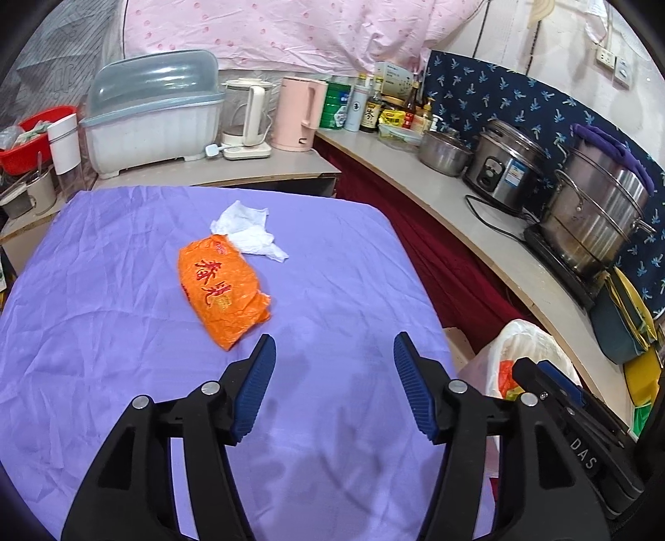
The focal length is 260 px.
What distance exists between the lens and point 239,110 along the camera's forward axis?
711 mm

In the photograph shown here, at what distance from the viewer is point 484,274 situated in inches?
18.56

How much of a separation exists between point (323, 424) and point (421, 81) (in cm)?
140.3

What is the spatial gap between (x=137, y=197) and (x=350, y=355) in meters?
0.447

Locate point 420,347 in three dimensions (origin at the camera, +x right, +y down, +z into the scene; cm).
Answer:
(10.8, 9.6, 29.5)

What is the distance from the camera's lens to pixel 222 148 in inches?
23.45

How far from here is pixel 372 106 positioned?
0.859m

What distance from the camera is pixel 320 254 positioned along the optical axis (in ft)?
1.227

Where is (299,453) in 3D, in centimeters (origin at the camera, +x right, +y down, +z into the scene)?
(-2.9, 15.8, 17.9)

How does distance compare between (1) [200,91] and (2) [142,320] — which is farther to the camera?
(1) [200,91]

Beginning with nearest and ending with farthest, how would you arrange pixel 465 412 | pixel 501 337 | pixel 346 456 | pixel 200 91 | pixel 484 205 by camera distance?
1. pixel 465 412
2. pixel 346 456
3. pixel 501 337
4. pixel 200 91
5. pixel 484 205

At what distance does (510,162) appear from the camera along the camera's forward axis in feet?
1.882

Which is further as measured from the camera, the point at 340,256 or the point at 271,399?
the point at 340,256

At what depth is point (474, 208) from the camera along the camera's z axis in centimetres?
60.2

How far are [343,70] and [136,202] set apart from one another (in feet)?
3.028

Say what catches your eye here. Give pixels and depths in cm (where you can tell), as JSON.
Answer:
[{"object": "steamer pot", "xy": [594, 221]}, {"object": "glass kettle", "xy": [247, 121]}, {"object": "counter", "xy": [478, 208], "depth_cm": 61.1}, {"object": "orange plastic wrapper", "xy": [222, 289], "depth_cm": 25.2}, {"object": "purple tablecloth", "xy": [104, 333]}, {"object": "rice cooker", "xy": [505, 167], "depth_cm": 58.8}]

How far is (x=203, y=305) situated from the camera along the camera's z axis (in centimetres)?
24.2

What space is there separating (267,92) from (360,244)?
533 mm
